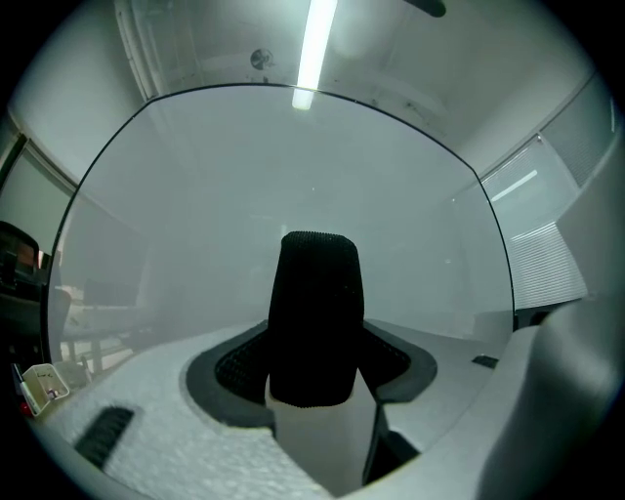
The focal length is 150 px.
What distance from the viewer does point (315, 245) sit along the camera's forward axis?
10.3 cm

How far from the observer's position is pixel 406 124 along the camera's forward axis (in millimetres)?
305

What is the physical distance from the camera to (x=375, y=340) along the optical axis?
79mm
